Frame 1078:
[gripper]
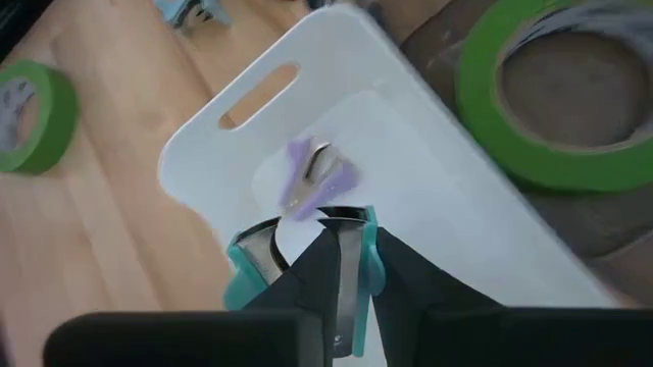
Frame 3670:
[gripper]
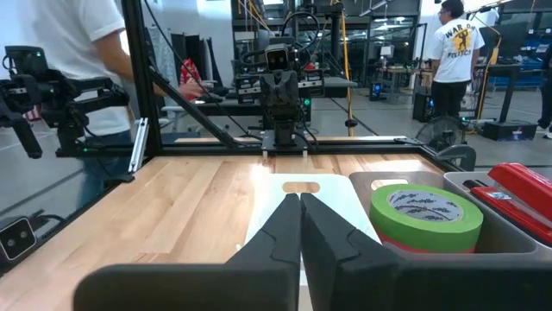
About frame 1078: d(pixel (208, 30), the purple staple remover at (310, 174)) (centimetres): 18
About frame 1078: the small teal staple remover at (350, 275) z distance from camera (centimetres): 10
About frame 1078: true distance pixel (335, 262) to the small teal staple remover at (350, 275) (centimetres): 3
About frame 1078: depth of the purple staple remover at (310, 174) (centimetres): 22
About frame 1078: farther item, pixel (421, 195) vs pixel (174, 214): pixel (174, 214)
